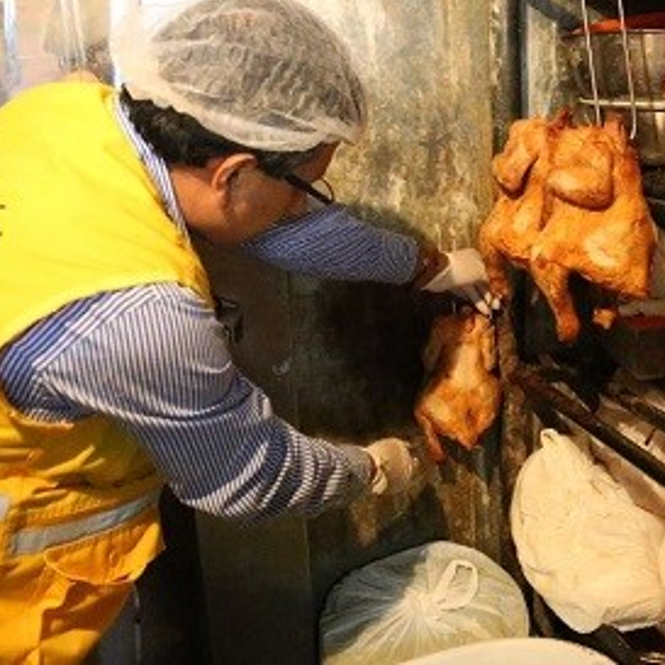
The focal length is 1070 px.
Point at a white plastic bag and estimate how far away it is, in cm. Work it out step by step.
Location: (593, 541)
Edges: (527, 459), (656, 622)
Apparent size = √((656 − 527)² + (622 − 459)²) = 208 px
Physical size ≈ 36.1 cm
Distance = focal length × physical size ÷ apparent size = 1070 × 36.1 ÷ 208 = 185.7 cm
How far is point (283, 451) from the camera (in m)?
1.556
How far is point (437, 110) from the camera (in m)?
2.086
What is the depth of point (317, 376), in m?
2.166
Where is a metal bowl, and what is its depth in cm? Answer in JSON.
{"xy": [644, 59], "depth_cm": 167.2}
